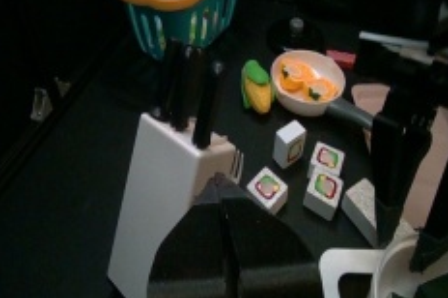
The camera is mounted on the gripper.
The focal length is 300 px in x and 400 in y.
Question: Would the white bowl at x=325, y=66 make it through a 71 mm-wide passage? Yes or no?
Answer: no

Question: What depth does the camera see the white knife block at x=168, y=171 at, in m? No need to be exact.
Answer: Approximately 0.24 m.

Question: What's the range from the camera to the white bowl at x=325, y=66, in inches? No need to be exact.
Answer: Roughly 18 in.

